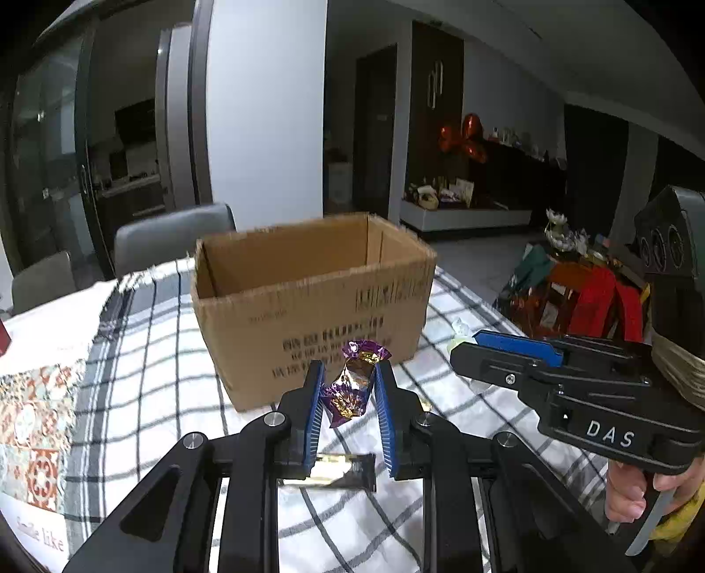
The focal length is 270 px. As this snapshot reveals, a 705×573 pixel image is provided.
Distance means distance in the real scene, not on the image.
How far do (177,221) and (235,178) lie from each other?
2.324 feet

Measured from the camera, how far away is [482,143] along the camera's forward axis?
7.466ft

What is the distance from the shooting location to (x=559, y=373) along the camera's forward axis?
3.28 inches

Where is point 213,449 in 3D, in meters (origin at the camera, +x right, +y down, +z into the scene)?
(-0.041, 0.046, 0.066)

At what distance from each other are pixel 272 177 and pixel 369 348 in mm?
1351

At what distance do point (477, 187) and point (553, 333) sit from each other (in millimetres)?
2581

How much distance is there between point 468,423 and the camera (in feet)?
0.858

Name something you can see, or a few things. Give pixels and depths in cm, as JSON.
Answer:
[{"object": "open brown cardboard box", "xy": [317, 304], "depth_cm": 22.6}, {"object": "black-and-white checked tablecloth", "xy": [153, 353], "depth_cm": 32.6}]

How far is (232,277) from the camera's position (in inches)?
12.78

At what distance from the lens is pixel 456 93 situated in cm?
196.5

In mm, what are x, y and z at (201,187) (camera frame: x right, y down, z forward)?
(-733, -559, 1117)

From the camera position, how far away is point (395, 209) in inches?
106.11

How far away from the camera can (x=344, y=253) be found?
0.379 metres

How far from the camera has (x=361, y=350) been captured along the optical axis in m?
0.133

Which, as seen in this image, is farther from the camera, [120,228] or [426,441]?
[120,228]

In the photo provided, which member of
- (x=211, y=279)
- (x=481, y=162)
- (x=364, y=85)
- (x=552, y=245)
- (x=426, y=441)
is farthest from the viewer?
(x=364, y=85)

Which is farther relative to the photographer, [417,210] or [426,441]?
[417,210]

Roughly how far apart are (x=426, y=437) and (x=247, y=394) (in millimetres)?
229
